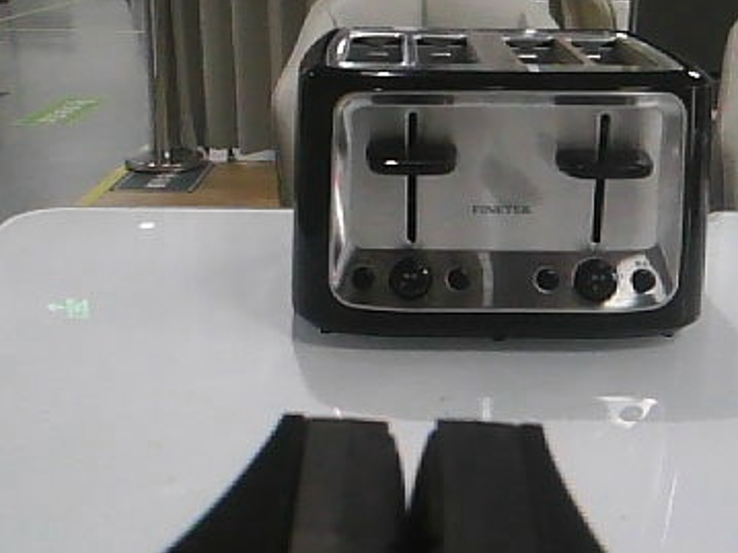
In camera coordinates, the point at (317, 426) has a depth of 11.3 cm.
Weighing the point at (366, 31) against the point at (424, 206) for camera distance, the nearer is the point at (424, 206).
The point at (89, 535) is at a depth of 46.1 cm.
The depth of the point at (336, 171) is 61.4 cm.
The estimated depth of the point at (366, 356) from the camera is 64.0 cm.
